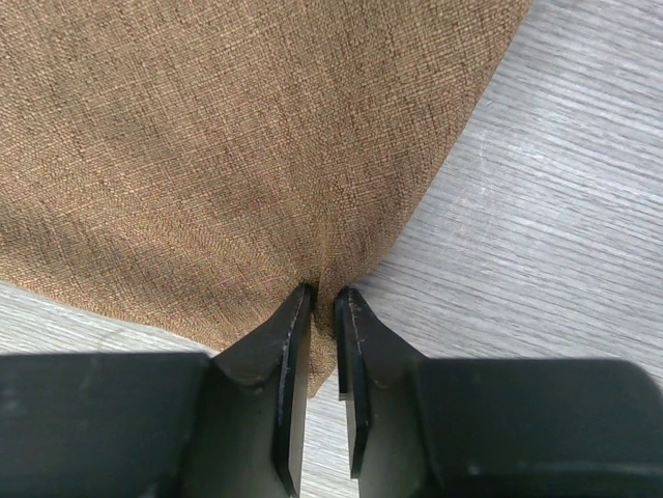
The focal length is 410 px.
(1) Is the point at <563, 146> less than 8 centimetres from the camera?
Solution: no
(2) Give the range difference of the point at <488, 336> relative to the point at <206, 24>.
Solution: 3.8 centimetres
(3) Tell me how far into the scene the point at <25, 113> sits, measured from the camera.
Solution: 12.6 centimetres
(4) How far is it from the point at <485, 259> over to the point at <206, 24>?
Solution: 11.5 centimetres
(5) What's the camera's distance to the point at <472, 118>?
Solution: 12.3 centimetres
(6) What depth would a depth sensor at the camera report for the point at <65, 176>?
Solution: 13.3 centimetres
